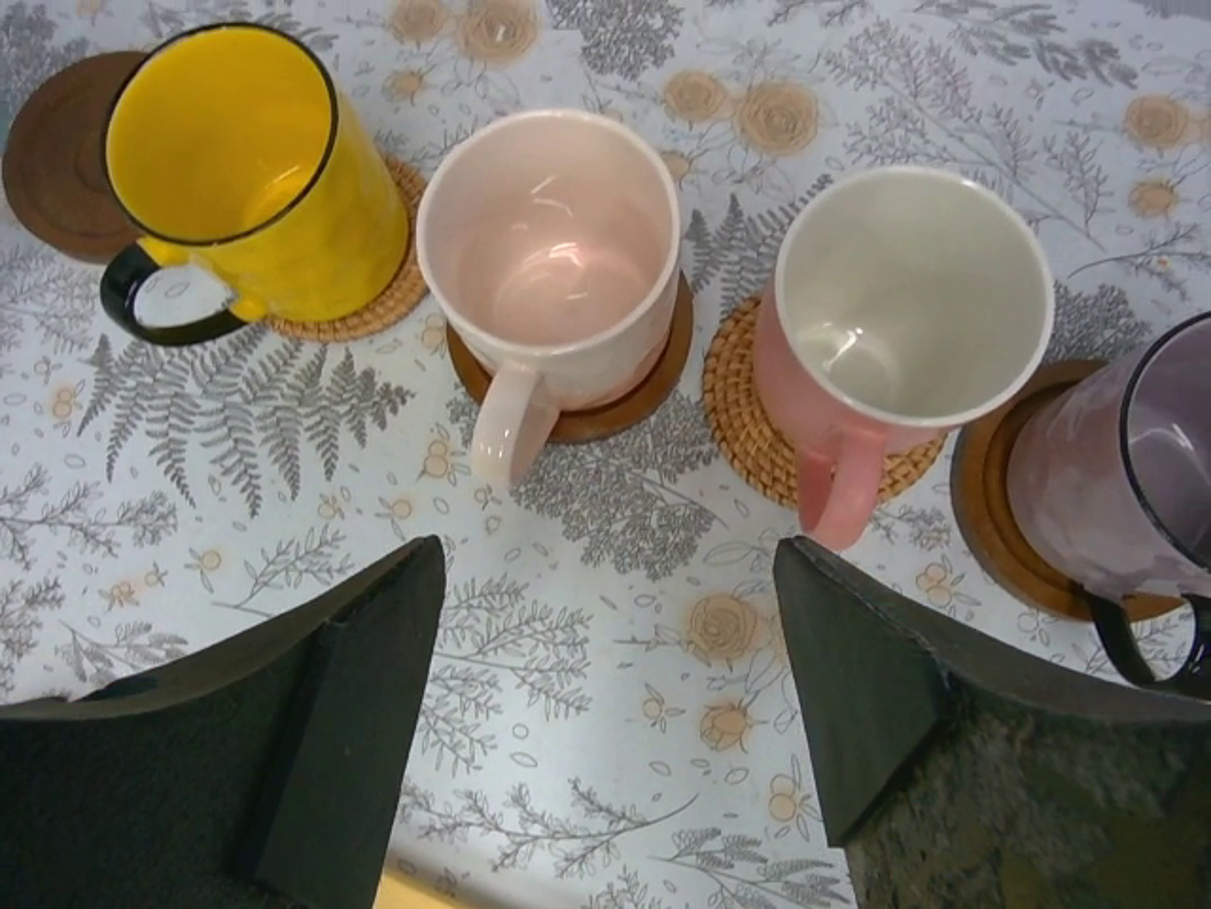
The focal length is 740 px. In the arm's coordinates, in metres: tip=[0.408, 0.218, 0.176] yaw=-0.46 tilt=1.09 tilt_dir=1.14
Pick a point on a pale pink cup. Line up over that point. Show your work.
Pale pink cup: at (549, 218)
Going straight down, the gripper lands at: (636, 591)
Gap right in the image ≈ -0.032 m
Gap up in the image ≈ 0.146 m
Image right, in the arm's axes = (cos(yaw), sin(yaw)) = (cos(-0.46), sin(-0.46)) = (0.896, -0.444)
Image up, in the arm's axes = (-sin(yaw), cos(yaw)) = (0.444, 0.896)
Move = gap right × image right + gap up × image up = -0.032 × (0.896, -0.444) + 0.146 × (0.444, 0.896) = (0.036, 0.145) m
Goal = tip + move = (0.408, 0.218) + (0.036, 0.145) = (0.444, 0.363) m
Length of the move = √(0.036² + 0.145²) = 0.149 m
Lined up to begin with (within 0.02 m)? 0.149 ≥ 0.02, so no
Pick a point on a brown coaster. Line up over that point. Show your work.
Brown coaster: at (754, 445)
Going straight down, the gripper lands at: (636, 591)
Gap right in the image ≈ 0.050 m
Gap up in the image ≈ 0.061 m
Image right, in the arm's axes = (cos(yaw), sin(yaw)) = (cos(-0.46), sin(-0.46)) = (0.896, -0.444)
Image up, in the arm's axes = (-sin(yaw), cos(yaw)) = (0.444, 0.896)
Move = gap right × image right + gap up × image up = 0.050 × (0.896, -0.444) + 0.061 × (0.444, 0.896) = (0.072, 0.032) m
Goal = tip + move = (0.408, 0.218) + (0.072, 0.032) = (0.480, 0.250) m
Length of the move = √(0.072² + 0.032²) = 0.079 m
Lined up to begin with (within 0.02 m)? 0.079 ≥ 0.02, so no
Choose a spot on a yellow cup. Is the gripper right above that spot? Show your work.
Yellow cup: at (246, 169)
Going straight down, the gripper lands at: (636, 591)
Gap right in the image ≈ -0.166 m
Gap up in the image ≈ 0.178 m
Image right, in the arm's axes = (cos(yaw), sin(yaw)) = (cos(-0.46), sin(-0.46)) = (0.896, -0.444)
Image up, in the arm's axes = (-sin(yaw), cos(yaw)) = (0.444, 0.896)
Move = gap right × image right + gap up × image up = -0.166 × (0.896, -0.444) + 0.178 × (0.444, 0.896) = (-0.070, 0.233) m
Goal = tip + move = (0.408, 0.218) + (-0.070, 0.233) = (0.338, 0.451) m
Length of the move = √((-0.070)² + 0.233²) = 0.243 m
Lined up (within 0.02 m)? 0.243 ≥ 0.02, so no
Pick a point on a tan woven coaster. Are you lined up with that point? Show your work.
Tan woven coaster: at (405, 292)
Going straight down, the gripper lands at: (636, 591)
Gap right in the image ≈ -0.103 m
Gap up in the image ≈ 0.132 m
Image right, in the arm's axes = (cos(yaw), sin(yaw)) = (cos(-0.46), sin(-0.46)) = (0.896, -0.444)
Image up, in the arm's axes = (-sin(yaw), cos(yaw)) = (0.444, 0.896)
Move = gap right × image right + gap up × image up = -0.103 × (0.896, -0.444) + 0.132 × (0.444, 0.896) = (-0.034, 0.164) m
Goal = tip + move = (0.408, 0.218) + (-0.034, 0.164) = (0.374, 0.382) m
Length of the move = √((-0.034)² + 0.164²) = 0.167 m
Lined up (within 0.02 m)? 0.167 ≥ 0.02, so no
